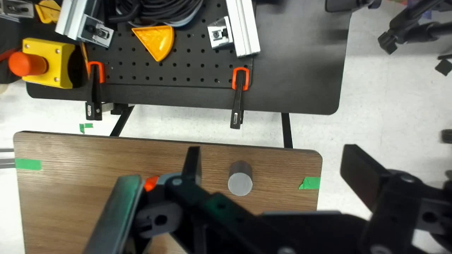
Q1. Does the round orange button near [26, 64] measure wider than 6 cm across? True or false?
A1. false

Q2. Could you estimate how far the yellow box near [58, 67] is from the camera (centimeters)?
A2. 47.3

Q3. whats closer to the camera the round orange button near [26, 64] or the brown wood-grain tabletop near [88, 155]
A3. round orange button

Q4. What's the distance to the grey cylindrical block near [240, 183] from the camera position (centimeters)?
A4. 44.3

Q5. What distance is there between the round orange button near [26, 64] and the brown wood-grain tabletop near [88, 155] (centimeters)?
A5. 19.6

